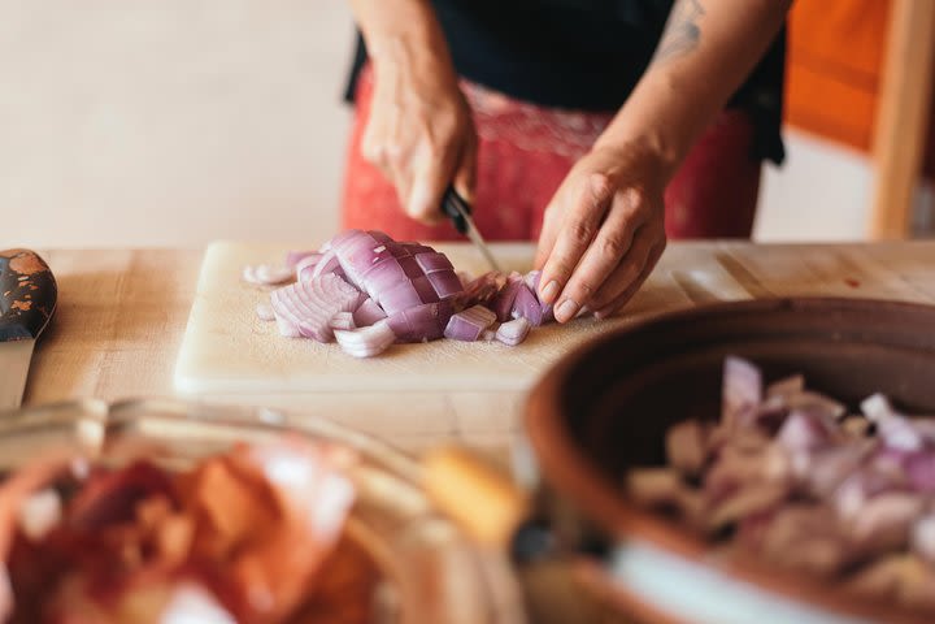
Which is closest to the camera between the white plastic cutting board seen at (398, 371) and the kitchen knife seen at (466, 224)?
the white plastic cutting board

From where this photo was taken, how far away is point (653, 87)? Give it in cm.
~104.1 cm

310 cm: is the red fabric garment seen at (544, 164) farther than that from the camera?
no

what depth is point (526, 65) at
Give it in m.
~1.242 m

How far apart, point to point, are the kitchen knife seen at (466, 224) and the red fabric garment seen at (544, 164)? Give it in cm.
~23.2 cm

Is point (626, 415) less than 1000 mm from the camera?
yes

